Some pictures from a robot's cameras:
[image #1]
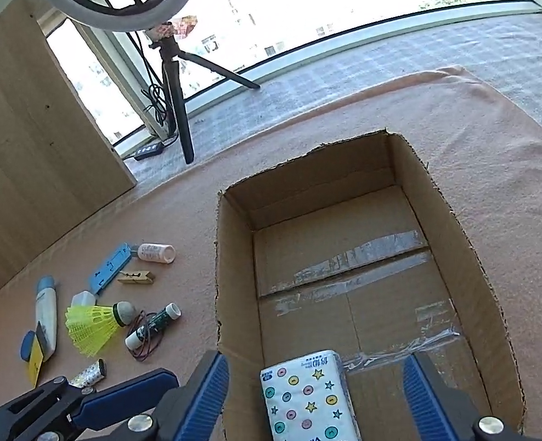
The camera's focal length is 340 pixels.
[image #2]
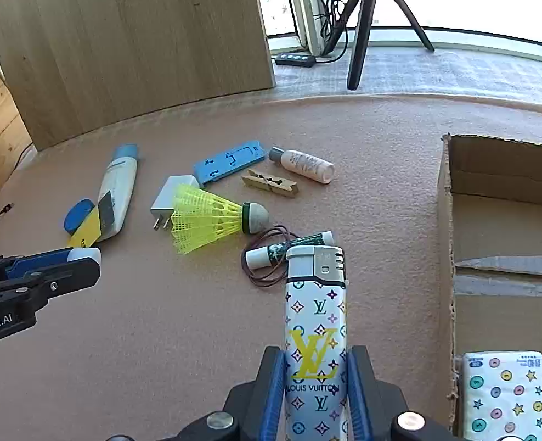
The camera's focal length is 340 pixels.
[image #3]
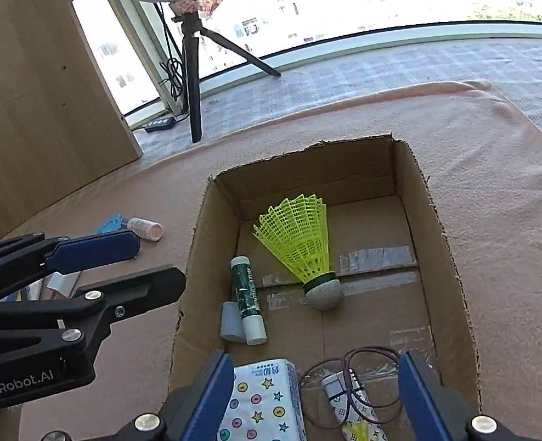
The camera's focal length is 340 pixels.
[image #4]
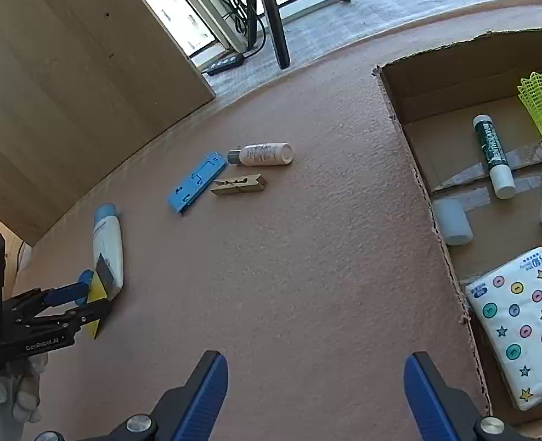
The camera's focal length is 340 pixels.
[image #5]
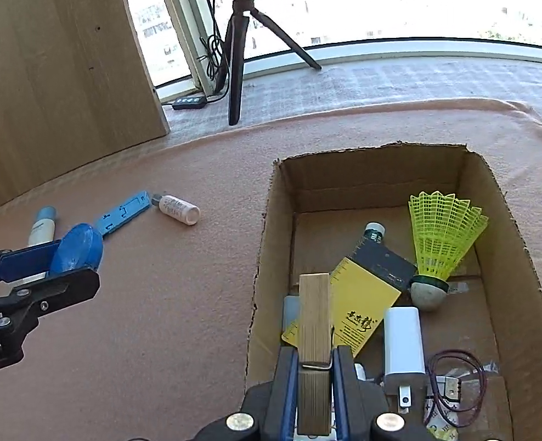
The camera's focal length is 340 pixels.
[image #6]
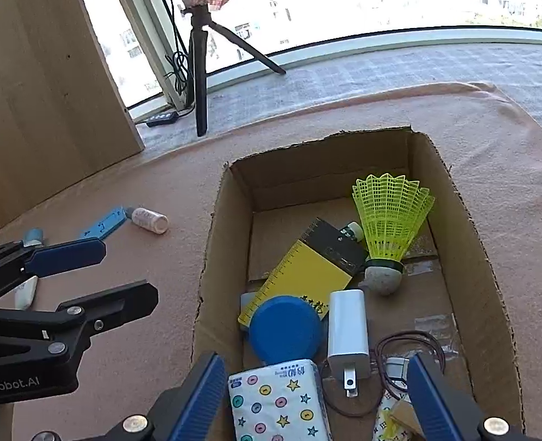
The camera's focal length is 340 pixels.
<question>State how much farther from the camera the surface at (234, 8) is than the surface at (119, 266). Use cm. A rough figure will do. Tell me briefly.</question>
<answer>I'd say 18 cm.</answer>
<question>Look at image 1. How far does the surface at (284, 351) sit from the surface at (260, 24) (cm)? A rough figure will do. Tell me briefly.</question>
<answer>I get 56 cm.</answer>
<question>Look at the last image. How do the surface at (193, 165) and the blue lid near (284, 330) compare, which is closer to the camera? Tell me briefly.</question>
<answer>Closer: the blue lid near (284, 330)</answer>
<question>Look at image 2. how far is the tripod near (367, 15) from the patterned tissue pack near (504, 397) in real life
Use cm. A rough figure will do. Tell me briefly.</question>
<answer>Straight line: 44 cm.</answer>
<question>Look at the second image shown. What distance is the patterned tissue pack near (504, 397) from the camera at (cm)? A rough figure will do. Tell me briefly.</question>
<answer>Its depth is about 13 cm.</answer>
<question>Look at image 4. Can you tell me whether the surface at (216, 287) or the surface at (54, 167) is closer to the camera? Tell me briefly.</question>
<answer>the surface at (216, 287)</answer>
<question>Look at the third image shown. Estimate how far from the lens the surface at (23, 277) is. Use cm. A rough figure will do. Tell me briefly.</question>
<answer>Roughly 15 cm.</answer>
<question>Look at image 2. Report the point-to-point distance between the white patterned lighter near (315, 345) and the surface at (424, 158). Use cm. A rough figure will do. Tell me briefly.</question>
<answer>That's roughly 27 cm.</answer>
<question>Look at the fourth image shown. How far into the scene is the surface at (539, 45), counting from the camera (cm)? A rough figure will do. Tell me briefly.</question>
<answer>Roughly 19 cm from the viewpoint.</answer>
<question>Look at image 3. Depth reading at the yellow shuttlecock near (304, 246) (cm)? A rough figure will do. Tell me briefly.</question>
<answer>About 24 cm.</answer>
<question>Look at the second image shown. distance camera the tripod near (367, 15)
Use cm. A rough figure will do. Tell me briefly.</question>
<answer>Depth: 38 cm.</answer>
